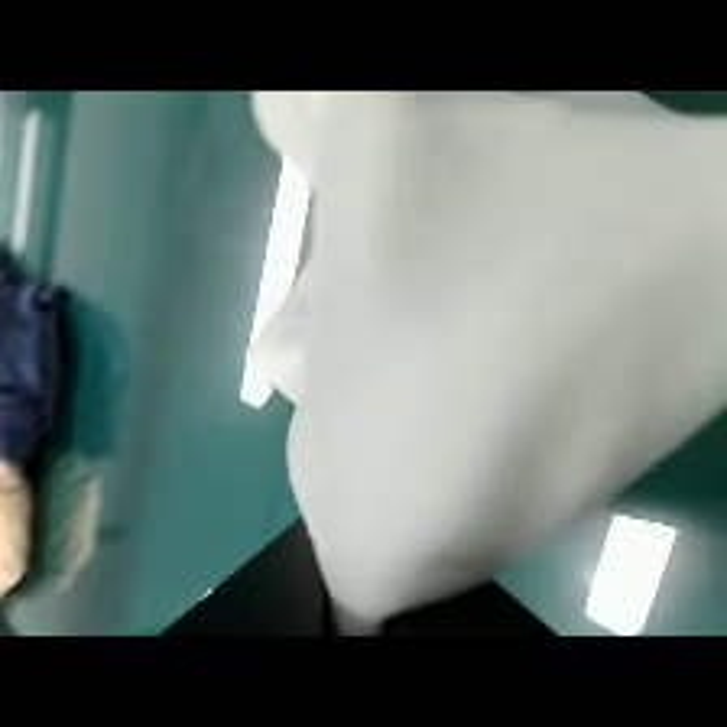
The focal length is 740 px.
[request] quick q: the spot at column 462, row 595 under 8cm from the cam?
[reply] No
[request] depth from camera for the spot at column 264, row 576
[reply] 12.3cm
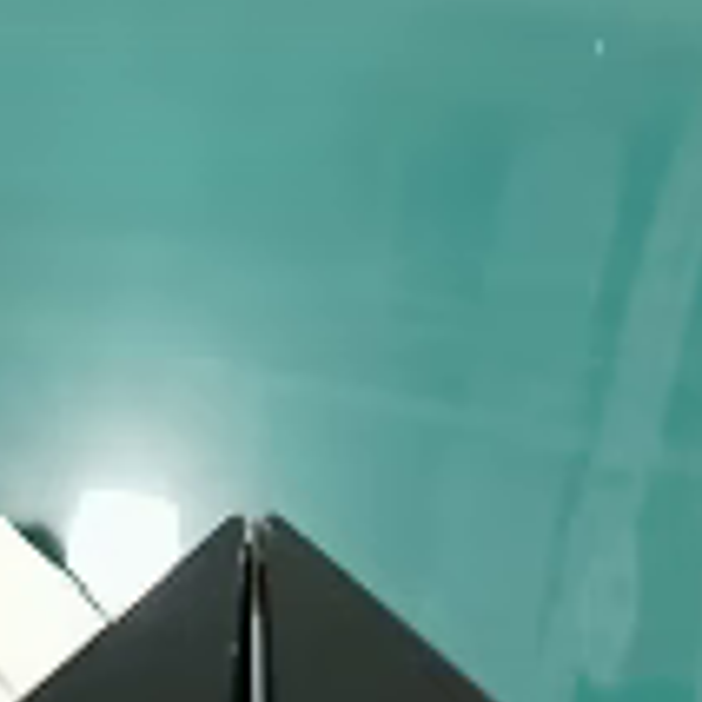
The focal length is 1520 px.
[request] quick q: the spot at column 387, row 16 under 30cm from the cam?
[reply] No
[request] depth from camera for the spot at column 288, row 433
[reply] 55.0cm
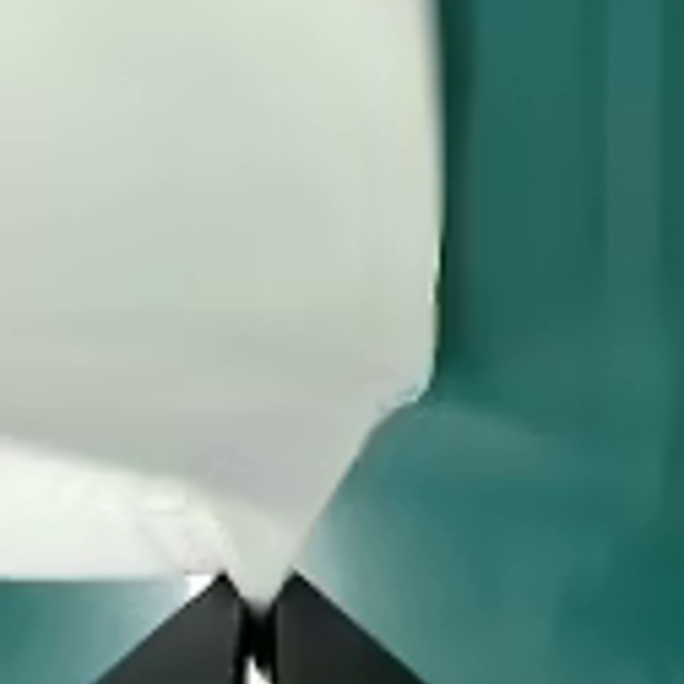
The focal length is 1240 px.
[request] quick q: the spot at column 214, row 643 under 20cm from the cam?
[reply] Yes
[request] depth from camera for the spot at column 203, row 621
[reply] 14.4cm
